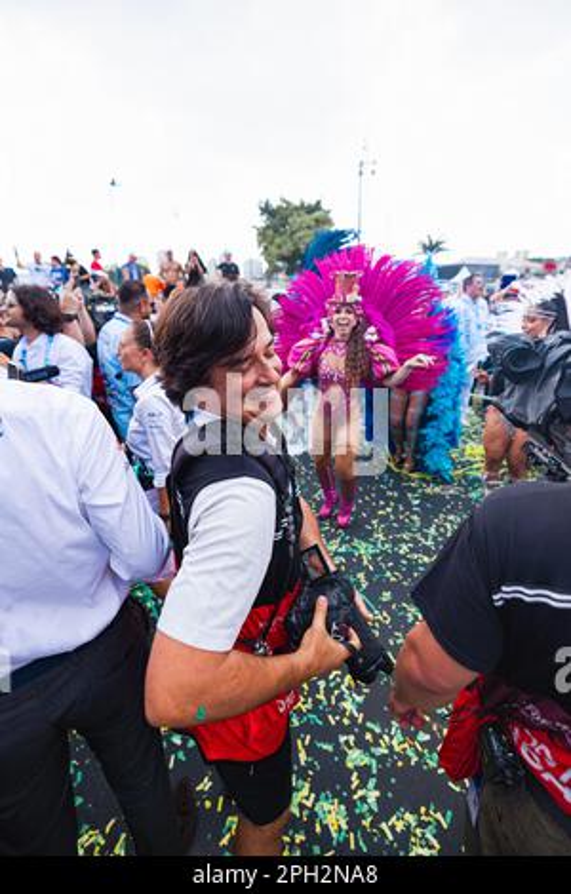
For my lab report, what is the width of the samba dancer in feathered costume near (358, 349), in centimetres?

108.1 centimetres.

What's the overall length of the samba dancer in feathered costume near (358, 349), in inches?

66.6 inches.

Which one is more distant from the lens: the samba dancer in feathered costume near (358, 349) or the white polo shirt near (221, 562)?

The samba dancer in feathered costume.

